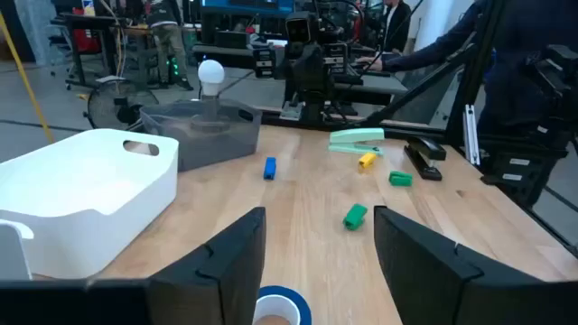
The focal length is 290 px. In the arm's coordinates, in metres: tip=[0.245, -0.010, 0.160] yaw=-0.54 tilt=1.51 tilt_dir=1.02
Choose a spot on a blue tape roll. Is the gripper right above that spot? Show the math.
Blue tape roll: pixel (269, 290)
Spot straight below the gripper: below the image
Error right in the image ≈ -0.016 m
Error up in the image ≈ 0.099 m
Image right, in the arm's axes = (cos(yaw), sin(yaw)) = (cos(-0.54), sin(-0.54)) = (0.858, -0.514)
Image up, in the arm's axes = (-sin(yaw), cos(yaw)) = (0.514, 0.858)
Move = error right * image right + error up * image up = -0.016 * (0.858, -0.514) + 0.099 * (0.514, 0.858) = (0.037, 0.093) m
Goal = tip + move = (0.245, -0.010) + (0.037, 0.093) = (0.282, 0.083) m
Distance to move = sqrt(0.037^2 + 0.093^2) = 0.100 m
Lined up (within 0.02 m)? 0.100 >= 0.02, so no
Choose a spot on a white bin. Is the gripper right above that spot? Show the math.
White bin: pixel (87, 190)
Spot straight below the gripper: below the image
Error right in the image ≈ -0.282 m
Error up in the image ≈ 0.264 m
Image right, in the arm's axes = (cos(yaw), sin(yaw)) = (cos(-0.54), sin(-0.54)) = (0.858, -0.514)
Image up, in the arm's axes = (-sin(yaw), cos(yaw)) = (0.514, 0.858)
Move = error right * image right + error up * image up = -0.282 * (0.858, -0.514) + 0.264 * (0.514, 0.858) = (-0.106, 0.371) m
Goal = tip + move = (0.245, -0.010) + (-0.106, 0.371) = (0.139, 0.361) m
Distance to move = sqrt((-0.106)^2 + 0.371^2) = 0.386 m
Lined up (within 0.02 m)? 0.386 >= 0.02, so no
